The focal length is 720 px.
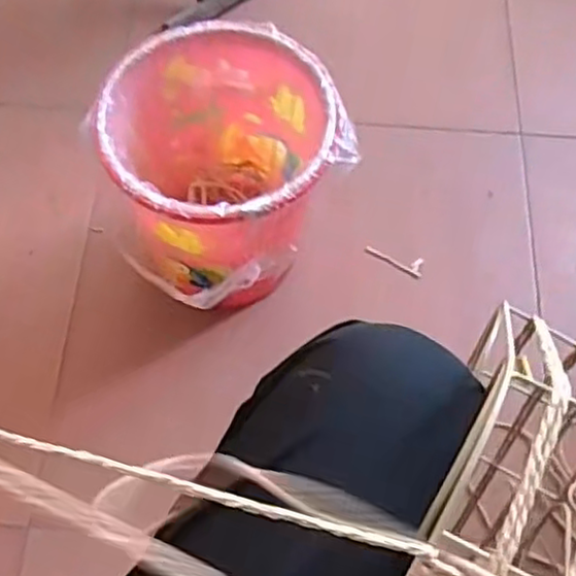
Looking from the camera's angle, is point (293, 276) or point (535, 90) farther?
point (535, 90)

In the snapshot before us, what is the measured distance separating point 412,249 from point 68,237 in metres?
0.46

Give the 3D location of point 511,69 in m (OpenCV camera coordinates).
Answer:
(0.336, -0.329, 1.114)

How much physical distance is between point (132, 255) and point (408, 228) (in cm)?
39.7

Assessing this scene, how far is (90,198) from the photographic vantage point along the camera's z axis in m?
0.95

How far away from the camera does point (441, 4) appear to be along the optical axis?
117.3 cm

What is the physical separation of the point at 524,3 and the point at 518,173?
33.3 centimetres

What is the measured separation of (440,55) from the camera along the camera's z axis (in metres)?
1.18

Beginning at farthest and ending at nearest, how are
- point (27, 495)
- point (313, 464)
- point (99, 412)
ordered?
point (99, 412) > point (313, 464) > point (27, 495)

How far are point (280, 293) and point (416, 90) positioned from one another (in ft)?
1.63

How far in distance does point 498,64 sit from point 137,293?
0.66 metres

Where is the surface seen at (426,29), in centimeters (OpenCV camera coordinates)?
(22.2, -41.8, 119.0)

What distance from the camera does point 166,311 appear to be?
898mm

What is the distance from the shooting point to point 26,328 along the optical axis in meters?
0.90

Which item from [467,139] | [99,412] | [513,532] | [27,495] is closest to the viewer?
[27,495]

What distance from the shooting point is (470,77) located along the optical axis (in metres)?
1.16

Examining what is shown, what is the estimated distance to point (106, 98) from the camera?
73.1cm

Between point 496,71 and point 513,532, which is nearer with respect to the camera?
point 513,532

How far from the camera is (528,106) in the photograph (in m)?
1.08

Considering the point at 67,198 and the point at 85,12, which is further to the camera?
the point at 85,12

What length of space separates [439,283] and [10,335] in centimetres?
55.0

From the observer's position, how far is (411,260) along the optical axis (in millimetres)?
949

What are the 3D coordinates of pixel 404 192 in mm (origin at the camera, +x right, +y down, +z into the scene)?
(162, -134, 1020)
